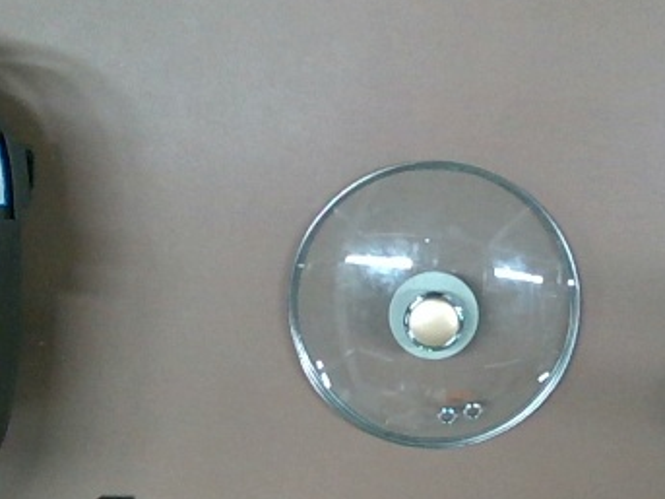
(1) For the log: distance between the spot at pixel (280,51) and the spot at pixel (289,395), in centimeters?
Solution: Approximately 28.4 centimeters.
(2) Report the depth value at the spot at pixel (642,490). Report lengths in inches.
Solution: The camera is 24.1 inches from the spot at pixel (642,490).
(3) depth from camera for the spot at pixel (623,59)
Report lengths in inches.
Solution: 22.8 inches.
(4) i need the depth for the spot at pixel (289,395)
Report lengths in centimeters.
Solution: Around 64.4 centimeters.
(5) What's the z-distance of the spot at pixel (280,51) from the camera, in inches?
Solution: It's 24.2 inches away.
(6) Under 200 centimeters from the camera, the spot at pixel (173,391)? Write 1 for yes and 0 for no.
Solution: 1
